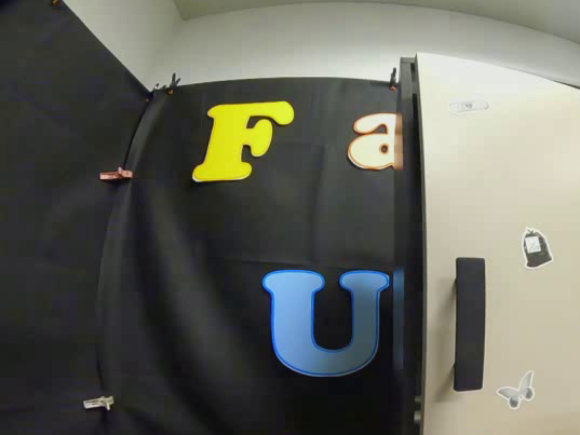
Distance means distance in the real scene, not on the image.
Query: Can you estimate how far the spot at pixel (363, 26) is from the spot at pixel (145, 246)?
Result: Just about 1.220 meters.
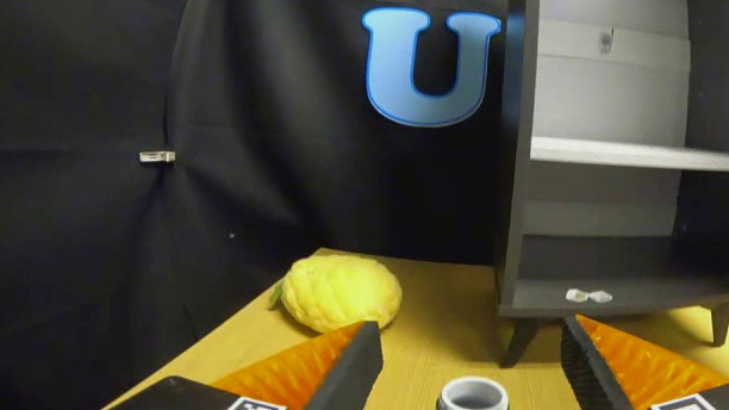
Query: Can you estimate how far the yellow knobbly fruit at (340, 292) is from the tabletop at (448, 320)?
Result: Just about 0.211 meters.
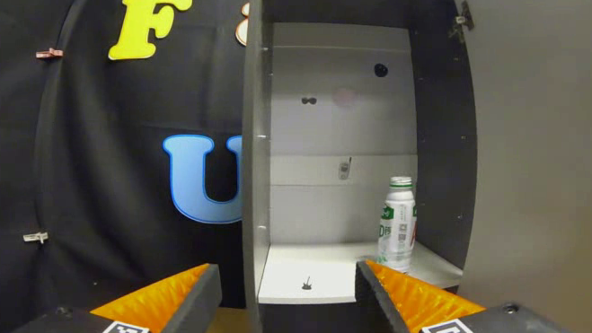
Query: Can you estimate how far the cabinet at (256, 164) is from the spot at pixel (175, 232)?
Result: Just about 0.595 meters.
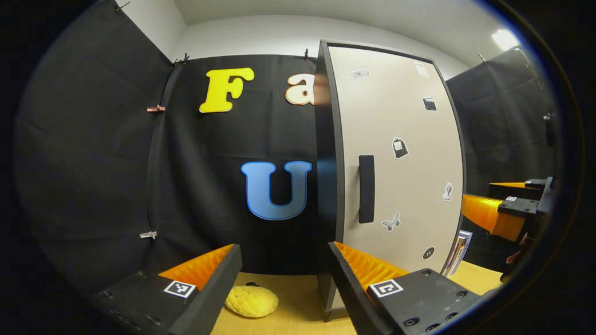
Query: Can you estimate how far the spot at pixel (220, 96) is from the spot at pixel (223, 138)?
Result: Just about 0.271 meters.
